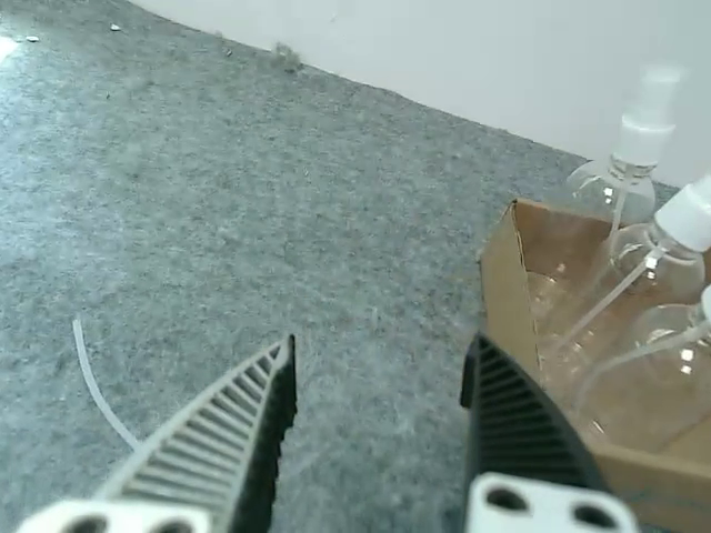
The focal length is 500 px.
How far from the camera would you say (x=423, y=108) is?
1.478 ft

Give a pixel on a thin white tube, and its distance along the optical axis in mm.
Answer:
[92,384], 219 mm

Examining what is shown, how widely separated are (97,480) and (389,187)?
0.819ft

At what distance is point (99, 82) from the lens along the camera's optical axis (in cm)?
38.1

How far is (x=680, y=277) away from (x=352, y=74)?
339 mm

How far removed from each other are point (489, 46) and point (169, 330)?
33.4 cm

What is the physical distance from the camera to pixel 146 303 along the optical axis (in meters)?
0.251

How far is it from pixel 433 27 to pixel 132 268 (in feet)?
1.006

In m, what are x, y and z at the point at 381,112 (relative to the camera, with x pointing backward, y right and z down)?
(-0.429, 0.024, -0.134)

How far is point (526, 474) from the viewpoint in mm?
85

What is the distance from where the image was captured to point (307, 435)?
0.220 metres

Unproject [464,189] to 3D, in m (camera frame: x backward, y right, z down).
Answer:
(-0.375, 0.083, -0.060)

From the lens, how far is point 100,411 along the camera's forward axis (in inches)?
8.34

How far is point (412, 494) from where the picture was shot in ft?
0.695

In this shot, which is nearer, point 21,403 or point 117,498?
point 117,498

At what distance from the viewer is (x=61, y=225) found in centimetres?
27.7

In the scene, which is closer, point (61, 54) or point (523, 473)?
point (523, 473)

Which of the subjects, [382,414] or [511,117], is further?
[511,117]
